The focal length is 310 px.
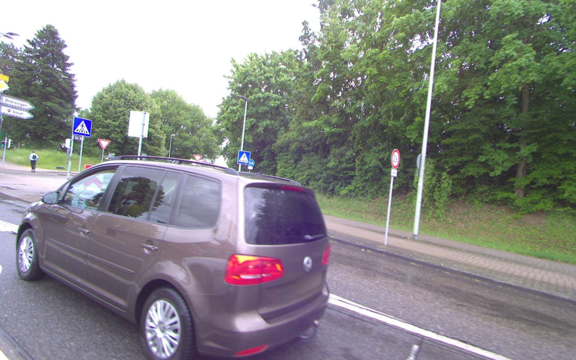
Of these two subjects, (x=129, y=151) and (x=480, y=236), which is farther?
(x=129, y=151)

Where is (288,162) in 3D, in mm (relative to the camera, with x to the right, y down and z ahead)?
(104, -1416, 26366)

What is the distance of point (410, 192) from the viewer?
18362 mm

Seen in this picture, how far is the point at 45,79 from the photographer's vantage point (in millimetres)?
46085

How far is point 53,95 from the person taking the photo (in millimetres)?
48187

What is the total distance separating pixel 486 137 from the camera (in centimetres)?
1503

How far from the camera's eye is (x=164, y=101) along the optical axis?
2825 inches

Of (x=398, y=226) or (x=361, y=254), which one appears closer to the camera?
(x=361, y=254)

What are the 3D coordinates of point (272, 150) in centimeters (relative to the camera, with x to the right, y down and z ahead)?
(-152, -268, 2959)

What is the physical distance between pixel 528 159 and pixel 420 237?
602cm

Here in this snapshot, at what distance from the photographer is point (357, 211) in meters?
18.5

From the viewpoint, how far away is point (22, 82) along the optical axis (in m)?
45.7

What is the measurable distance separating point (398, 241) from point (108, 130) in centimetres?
4932

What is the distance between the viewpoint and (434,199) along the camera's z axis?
16596mm

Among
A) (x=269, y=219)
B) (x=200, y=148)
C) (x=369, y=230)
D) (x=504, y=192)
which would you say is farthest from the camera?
(x=200, y=148)

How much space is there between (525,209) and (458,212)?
267 cm

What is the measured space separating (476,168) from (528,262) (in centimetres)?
593

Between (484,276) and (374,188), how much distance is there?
11.9m

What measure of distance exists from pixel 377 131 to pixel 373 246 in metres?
11.3

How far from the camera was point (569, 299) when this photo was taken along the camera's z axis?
6154 mm

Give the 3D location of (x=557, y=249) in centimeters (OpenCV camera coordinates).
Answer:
(1046, 259, 1178)

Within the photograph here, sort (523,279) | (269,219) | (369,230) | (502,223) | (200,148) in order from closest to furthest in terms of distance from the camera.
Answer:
(269,219) < (523,279) < (369,230) < (502,223) < (200,148)

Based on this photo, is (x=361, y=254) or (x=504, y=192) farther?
(x=504, y=192)
